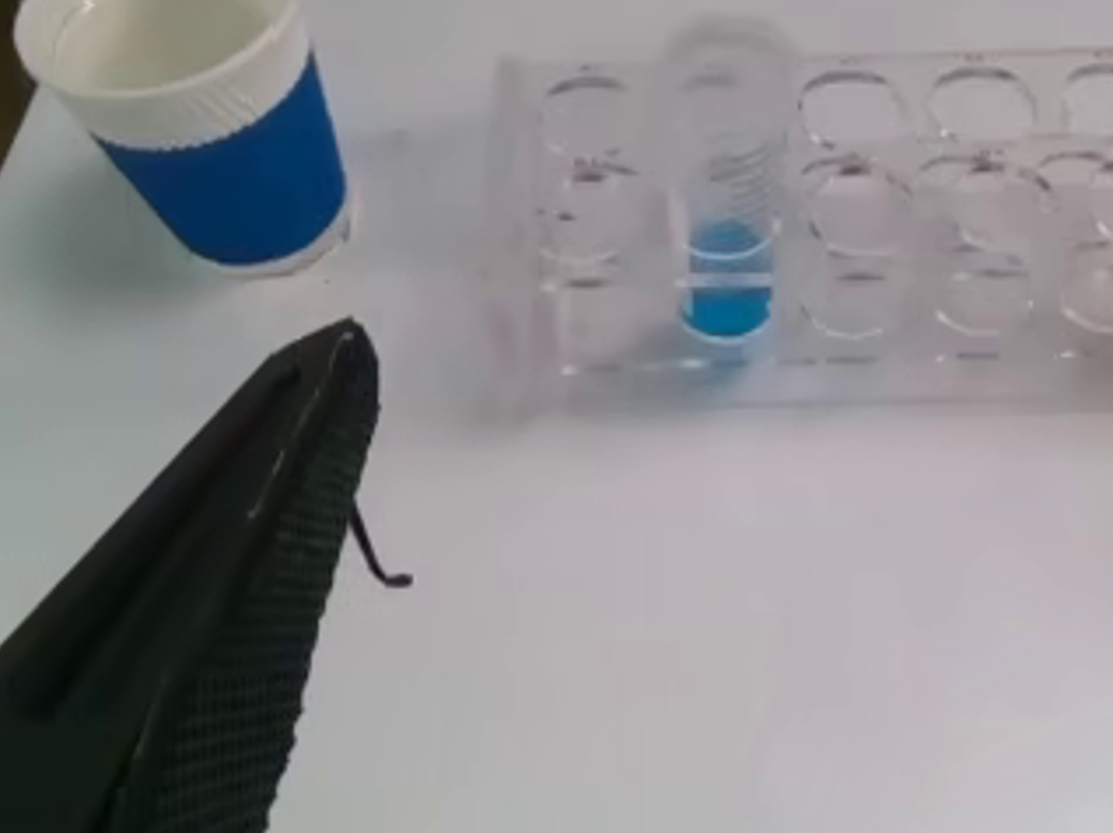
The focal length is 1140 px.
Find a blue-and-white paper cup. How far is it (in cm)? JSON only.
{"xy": [155, 26], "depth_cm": 32.3}
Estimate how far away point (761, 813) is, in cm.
28.5
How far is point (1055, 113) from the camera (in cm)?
31.6
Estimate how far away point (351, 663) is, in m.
0.308
